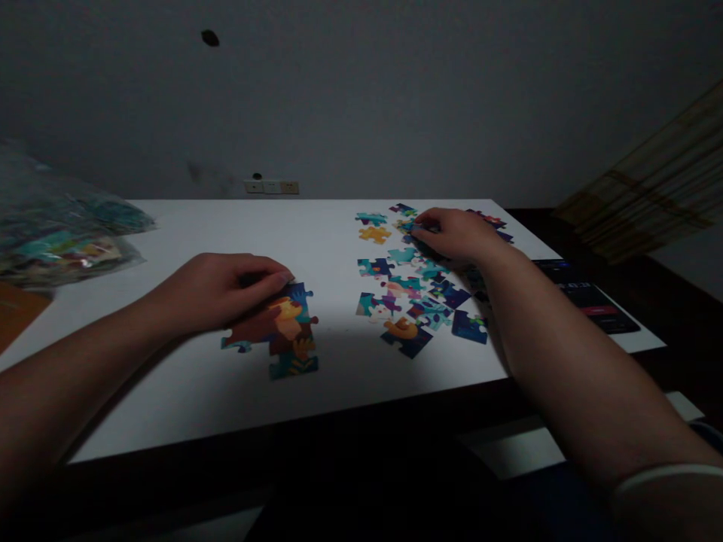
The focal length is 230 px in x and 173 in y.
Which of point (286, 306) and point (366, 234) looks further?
point (366, 234)

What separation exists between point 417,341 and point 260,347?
171 millimetres

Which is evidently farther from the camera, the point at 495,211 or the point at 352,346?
the point at 495,211

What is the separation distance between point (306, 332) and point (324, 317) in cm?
2.9

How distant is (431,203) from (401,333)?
0.412 meters

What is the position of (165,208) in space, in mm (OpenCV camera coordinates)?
(-333, -142, 401)

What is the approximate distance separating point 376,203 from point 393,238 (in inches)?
5.68

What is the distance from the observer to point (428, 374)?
24.3cm

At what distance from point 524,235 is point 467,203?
6.02 inches

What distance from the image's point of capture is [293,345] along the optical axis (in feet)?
0.828

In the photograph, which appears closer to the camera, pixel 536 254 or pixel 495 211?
pixel 536 254

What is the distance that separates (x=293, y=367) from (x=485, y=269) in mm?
256

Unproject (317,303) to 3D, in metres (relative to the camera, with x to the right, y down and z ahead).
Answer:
(-0.055, 0.053, 0.293)

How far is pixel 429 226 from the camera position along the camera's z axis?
37.3cm

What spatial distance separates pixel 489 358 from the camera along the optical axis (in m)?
0.261

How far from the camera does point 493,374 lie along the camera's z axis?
25.0 cm

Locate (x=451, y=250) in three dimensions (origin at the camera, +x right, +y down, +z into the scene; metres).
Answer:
(0.122, -0.036, 0.311)

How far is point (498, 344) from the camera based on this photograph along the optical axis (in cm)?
26.6

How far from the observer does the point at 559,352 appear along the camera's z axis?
204mm

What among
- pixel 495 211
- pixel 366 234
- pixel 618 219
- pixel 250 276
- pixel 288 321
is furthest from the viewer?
pixel 618 219

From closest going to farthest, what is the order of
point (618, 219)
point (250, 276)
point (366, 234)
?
point (250, 276) → point (366, 234) → point (618, 219)

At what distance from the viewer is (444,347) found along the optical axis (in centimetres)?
26.4

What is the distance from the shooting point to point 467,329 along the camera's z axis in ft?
0.932
